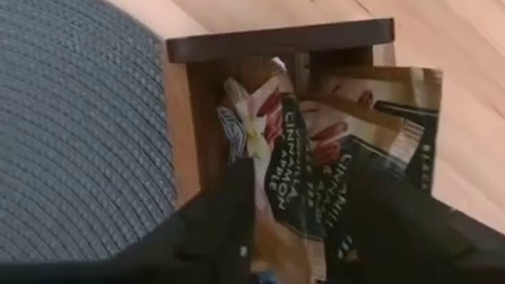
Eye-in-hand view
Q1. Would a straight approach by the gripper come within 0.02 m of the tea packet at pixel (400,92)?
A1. No.

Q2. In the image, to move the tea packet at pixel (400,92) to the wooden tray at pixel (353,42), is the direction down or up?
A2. up

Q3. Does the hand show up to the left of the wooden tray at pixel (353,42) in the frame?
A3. Yes.

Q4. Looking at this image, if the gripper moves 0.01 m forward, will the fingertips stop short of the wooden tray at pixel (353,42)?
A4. Yes.

